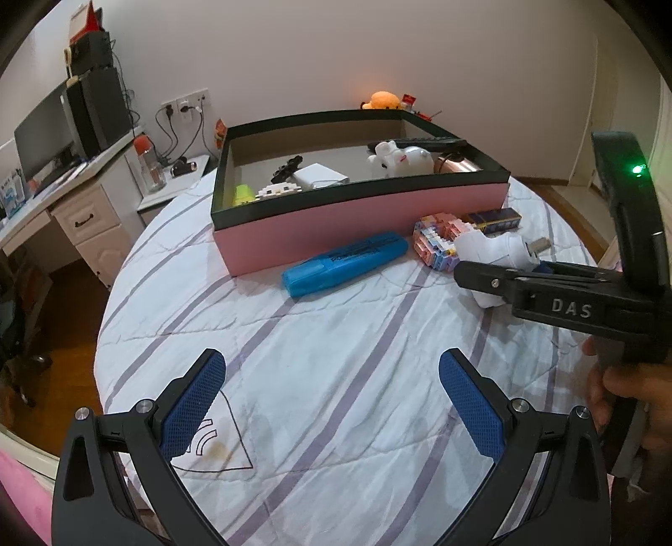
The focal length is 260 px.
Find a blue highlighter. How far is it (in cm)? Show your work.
Location: (337, 266)
Opposite edges: (339, 247), (351, 279)
Span in pixels = sqrt((351 - 339)^2 + (279 - 247)^2) = 34 px
True span: about 2.5 cm
Distance from the camera = focal length * true span / span in pixels = 260 * 2.5 / 34 = 19.1 cm
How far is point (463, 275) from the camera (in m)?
0.16
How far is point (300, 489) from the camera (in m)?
0.10
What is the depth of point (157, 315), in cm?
16.8
